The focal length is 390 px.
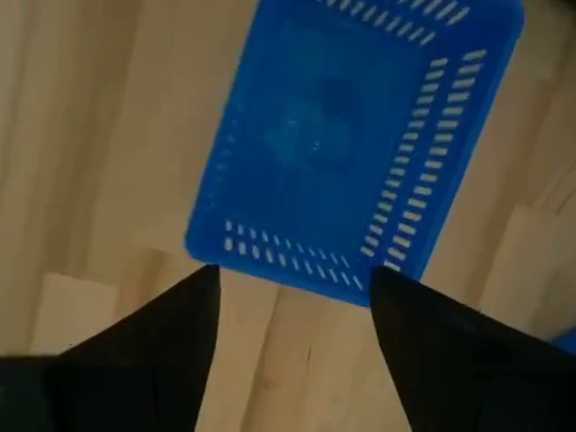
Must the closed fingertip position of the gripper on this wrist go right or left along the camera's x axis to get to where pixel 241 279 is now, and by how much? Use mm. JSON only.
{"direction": "left", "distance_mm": 32}

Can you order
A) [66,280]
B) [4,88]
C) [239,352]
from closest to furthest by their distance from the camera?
[4,88], [66,280], [239,352]

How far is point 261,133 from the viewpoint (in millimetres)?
219

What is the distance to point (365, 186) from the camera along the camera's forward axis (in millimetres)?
237

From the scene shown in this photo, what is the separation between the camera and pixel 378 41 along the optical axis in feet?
0.732

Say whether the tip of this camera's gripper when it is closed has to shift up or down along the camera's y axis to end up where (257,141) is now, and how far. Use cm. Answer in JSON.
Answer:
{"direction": "up", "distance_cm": 6.2}

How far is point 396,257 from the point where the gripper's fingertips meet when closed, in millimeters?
121

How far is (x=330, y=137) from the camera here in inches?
8.96

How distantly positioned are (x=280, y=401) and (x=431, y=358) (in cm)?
20.2

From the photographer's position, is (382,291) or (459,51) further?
(459,51)

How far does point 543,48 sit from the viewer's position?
24.7 cm

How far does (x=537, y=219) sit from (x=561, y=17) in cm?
12.6

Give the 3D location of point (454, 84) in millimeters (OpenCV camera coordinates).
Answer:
(87, -69, 210)

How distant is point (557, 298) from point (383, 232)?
0.154 meters

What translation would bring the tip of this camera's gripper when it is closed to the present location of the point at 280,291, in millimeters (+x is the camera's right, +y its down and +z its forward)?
(-9, 26, 130)

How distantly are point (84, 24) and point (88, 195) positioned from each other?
88 mm

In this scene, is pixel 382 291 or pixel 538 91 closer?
pixel 382 291

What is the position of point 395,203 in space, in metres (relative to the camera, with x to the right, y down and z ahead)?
(0.061, -0.007, 0.228)

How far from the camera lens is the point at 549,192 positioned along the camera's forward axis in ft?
0.877

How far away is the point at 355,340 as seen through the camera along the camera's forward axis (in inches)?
10.12

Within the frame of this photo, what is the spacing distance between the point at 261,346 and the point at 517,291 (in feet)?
0.597

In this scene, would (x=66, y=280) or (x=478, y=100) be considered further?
(x=66, y=280)

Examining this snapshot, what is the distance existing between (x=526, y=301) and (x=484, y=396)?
0.844ft

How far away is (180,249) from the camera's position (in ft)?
0.730

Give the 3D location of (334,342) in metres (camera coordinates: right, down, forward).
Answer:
(0.030, 0.083, 0.254)

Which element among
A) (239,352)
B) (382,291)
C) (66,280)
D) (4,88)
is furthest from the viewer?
(239,352)

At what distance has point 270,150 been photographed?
0.222 m
